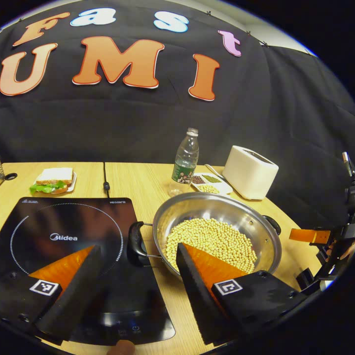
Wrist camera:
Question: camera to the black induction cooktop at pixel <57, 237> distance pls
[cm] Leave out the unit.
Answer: 18.4

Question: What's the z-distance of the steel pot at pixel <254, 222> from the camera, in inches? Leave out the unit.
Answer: 13.3

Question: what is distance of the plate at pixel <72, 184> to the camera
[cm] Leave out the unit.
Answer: 39.0

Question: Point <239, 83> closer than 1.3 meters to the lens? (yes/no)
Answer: Yes.

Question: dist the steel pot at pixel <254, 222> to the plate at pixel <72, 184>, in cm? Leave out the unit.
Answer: 51.2

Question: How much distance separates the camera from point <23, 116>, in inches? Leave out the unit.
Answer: 15.7

